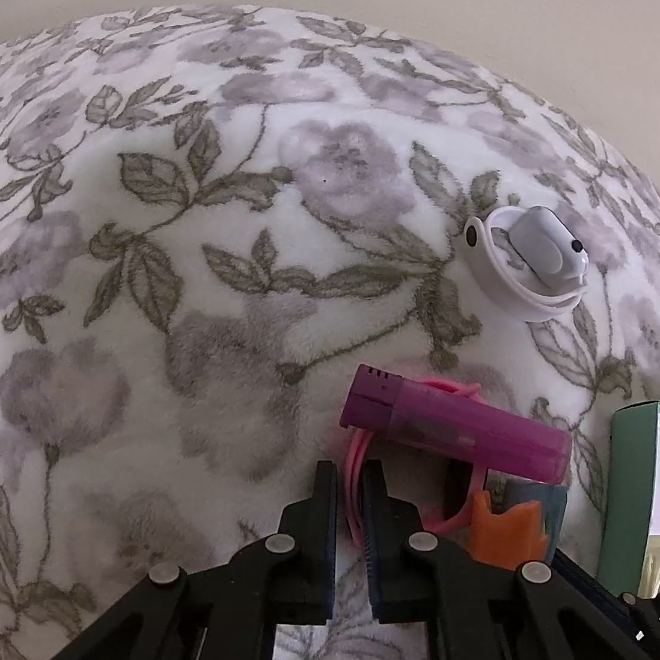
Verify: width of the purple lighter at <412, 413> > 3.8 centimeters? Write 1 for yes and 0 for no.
0

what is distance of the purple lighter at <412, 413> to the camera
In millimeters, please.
108

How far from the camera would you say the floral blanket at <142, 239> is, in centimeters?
13.0

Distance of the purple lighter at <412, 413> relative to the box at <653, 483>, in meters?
0.124

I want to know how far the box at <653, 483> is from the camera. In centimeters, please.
11.6

